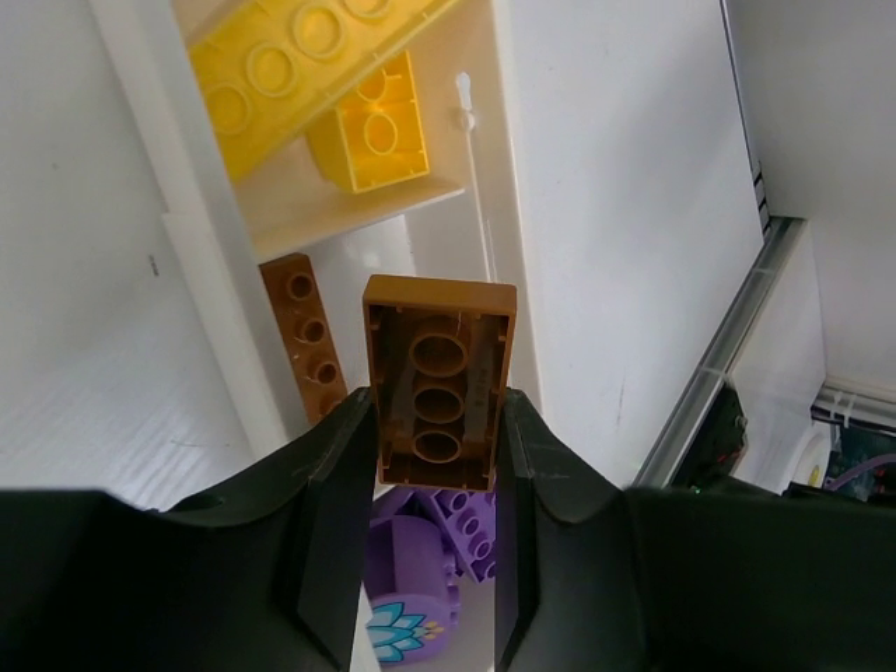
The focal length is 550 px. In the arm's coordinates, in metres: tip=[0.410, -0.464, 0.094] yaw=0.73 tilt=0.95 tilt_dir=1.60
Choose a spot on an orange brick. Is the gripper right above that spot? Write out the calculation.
Orange brick: at (437, 367)
Spot straight below the gripper: (320, 362)
Gap right in the picture ~ -0.013 m (as if seen from straight overhead; perspective puts the point's pixel right of the landing spot)
Gap up in the picture ~ 0.016 m
Picture right, in the arm's axes = (cos(yaw), sin(yaw)) = (cos(0.73), sin(0.73)) = (0.745, 0.667)
Picture up, in the arm's axes = (-sin(yaw), cos(yaw)) = (-0.667, 0.745)
Move = gap right * picture right + gap up * picture up = -0.013 * (0.745, 0.667) + 0.016 * (-0.667, 0.745) = (-0.020, 0.003) m
Goal = tip + move = (0.410, -0.464) + (-0.020, 0.003) = (0.390, -0.461) m
Length of the move = sqrt((-0.020)**2 + 0.003**2) = 0.02022 m
Lined up (within 0.02 m)? 0.02022 >= 0.02, so no
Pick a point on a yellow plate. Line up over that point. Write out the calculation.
Yellow plate: at (287, 58)
Spot straight below the gripper: (320, 362)
Gap right in the picture ~ -0.018 m
Gap up in the picture ~ 0.090 m
Picture right, in the arm's axes = (cos(yaw), sin(yaw)) = (cos(0.73), sin(0.73)) = (0.745, 0.667)
Picture up, in the arm's axes = (-sin(yaw), cos(yaw)) = (-0.667, 0.745)
Move = gap right * picture right + gap up * picture up = -0.018 * (0.745, 0.667) + 0.090 * (-0.667, 0.745) = (-0.073, 0.055) m
Goal = tip + move = (0.410, -0.464) + (-0.073, 0.055) = (0.337, -0.409) m
Length of the move = sqrt((-0.073)**2 + 0.055**2) = 0.091 m
Lined up before the move (within 0.02 m)? 0.091 >= 0.02, so no
